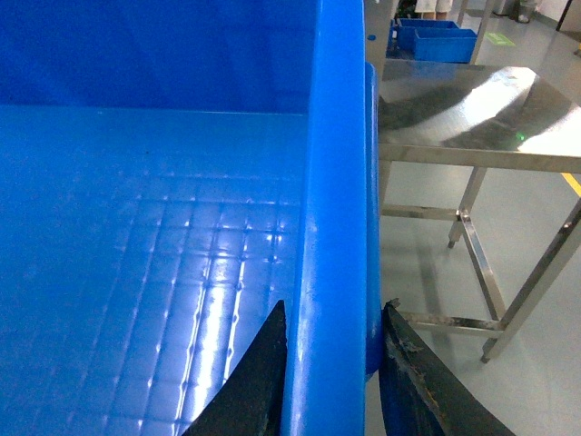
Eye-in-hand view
what depth is the point at (20, 387) at
(A) 0.216 metres (B) 0.327 metres (C) 0.143 metres (D) 0.094 metres
Answer: A
what depth is the point at (356, 365) at
(A) 0.026 metres (B) 0.072 metres (C) 0.043 metres
Answer: B
what depth is the point at (418, 353) at
(A) 0.074 metres (B) 0.022 metres (C) 0.040 metres
Answer: A
